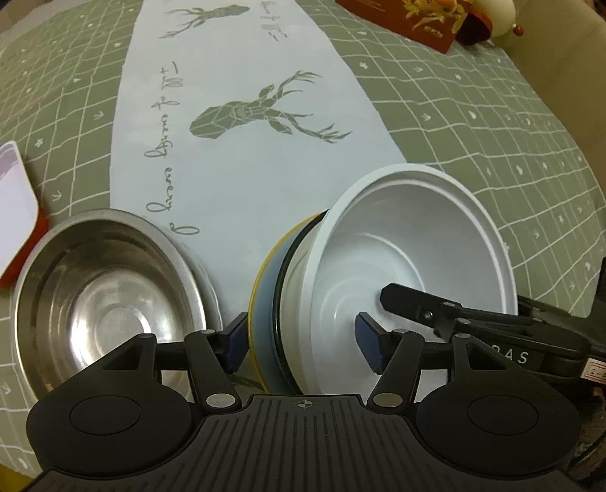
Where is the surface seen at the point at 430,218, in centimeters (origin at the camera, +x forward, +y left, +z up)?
(15.6, -7.5, 1.9)

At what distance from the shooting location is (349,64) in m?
0.32

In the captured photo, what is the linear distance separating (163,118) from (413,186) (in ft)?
0.86

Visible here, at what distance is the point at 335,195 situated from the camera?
24.9 cm

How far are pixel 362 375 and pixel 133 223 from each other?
177 mm

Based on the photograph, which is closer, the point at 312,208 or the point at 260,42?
the point at 312,208

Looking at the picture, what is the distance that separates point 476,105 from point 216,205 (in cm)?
41.1

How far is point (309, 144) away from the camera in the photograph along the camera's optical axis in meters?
0.26

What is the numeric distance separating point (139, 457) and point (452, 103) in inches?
17.98

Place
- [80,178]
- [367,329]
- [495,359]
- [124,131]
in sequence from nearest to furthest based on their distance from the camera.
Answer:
[495,359], [367,329], [80,178], [124,131]

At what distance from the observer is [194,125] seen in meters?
0.26

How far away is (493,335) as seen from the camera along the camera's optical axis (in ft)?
0.36

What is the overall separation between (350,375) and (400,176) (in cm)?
11.8

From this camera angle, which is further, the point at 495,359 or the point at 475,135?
the point at 475,135

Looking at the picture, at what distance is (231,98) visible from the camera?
272mm

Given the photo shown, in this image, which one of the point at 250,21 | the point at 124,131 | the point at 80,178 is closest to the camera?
the point at 80,178

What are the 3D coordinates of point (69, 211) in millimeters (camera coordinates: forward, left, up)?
(209, 233, 39)

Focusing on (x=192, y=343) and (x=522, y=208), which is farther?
(x=522, y=208)

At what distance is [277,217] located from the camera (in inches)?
9.28

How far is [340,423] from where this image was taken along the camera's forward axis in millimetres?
53

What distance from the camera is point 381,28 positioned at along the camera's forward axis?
38.2cm

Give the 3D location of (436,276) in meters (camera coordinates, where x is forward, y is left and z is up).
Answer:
(0.173, -0.088, -0.017)

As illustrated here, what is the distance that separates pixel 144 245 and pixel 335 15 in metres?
0.49
